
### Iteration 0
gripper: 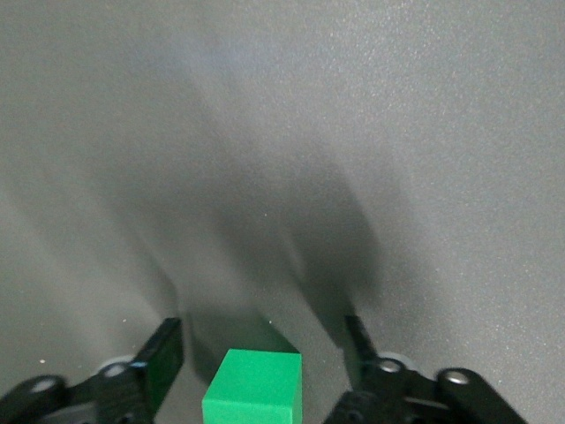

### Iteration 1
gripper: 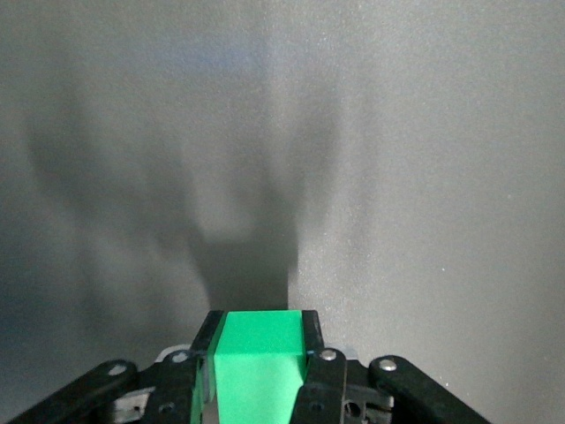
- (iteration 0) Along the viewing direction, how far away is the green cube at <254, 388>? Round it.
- roughly 5 in
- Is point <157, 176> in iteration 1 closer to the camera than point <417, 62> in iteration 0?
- nope
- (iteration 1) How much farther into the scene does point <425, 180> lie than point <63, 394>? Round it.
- roughly 3 in
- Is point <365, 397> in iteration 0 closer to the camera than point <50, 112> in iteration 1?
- yep
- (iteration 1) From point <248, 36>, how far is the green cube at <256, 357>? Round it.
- roughly 5 in
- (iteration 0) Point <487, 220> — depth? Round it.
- roughly 5 in
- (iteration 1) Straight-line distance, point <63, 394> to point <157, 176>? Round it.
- roughly 4 in
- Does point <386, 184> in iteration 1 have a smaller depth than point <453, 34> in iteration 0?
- nope
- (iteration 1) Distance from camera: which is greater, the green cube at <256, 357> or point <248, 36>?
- point <248, 36>
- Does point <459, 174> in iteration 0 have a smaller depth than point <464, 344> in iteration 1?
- yep
